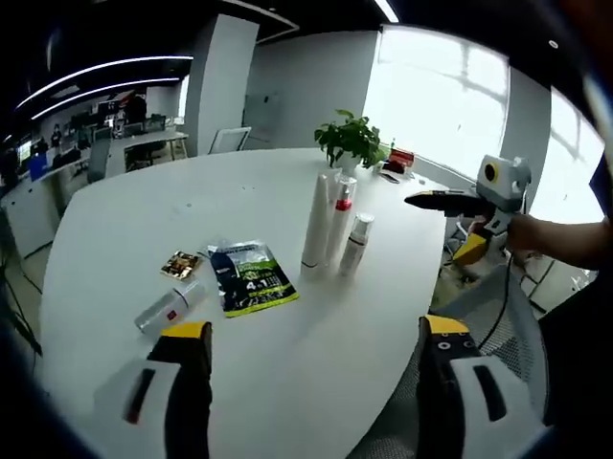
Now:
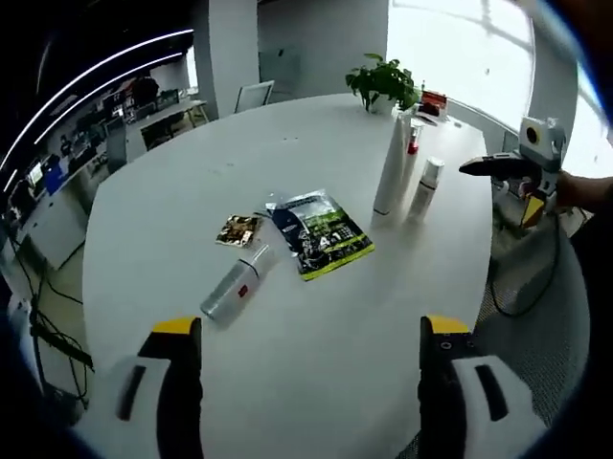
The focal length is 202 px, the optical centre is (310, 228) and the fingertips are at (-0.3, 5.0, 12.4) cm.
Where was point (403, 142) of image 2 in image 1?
[327, 199]
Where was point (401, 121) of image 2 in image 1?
[325, 179]
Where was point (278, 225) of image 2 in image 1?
[214, 266]
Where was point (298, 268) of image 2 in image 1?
[223, 305]
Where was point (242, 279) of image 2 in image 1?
[172, 305]
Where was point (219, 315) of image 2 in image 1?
[149, 331]
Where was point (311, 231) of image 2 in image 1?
[241, 276]
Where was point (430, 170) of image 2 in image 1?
[359, 226]
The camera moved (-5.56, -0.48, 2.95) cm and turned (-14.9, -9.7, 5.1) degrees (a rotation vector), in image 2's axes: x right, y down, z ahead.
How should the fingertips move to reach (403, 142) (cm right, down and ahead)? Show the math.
Same point in image 1: (327, 199)
Lens distortion: too large to triangulate
Depth by eye ~ 21.3 cm
Right of the camera ~ 11.5 cm
Down from the camera ~ -10.5 cm
Offset = (right, down, depth) - fingertips = (11.5, -10.5, 21.3) - (-0.3, 5.0, 12.4) = (11.8, -15.5, 8.9) cm
Between the fingers? no
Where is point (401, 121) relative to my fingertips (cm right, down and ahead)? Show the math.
Same point in image 1: (325, 179)
Lens distortion: too large to triangulate
Depth by eye ~ 18.8 cm
Right of the camera ~ 10.3 cm
Down from the camera ~ -12.1 cm
Offset = (right, down, depth) - fingertips = (10.3, -12.1, 18.8) - (-0.3, 5.0, 12.4) = (10.6, -17.1, 6.4) cm
Between the fingers? no
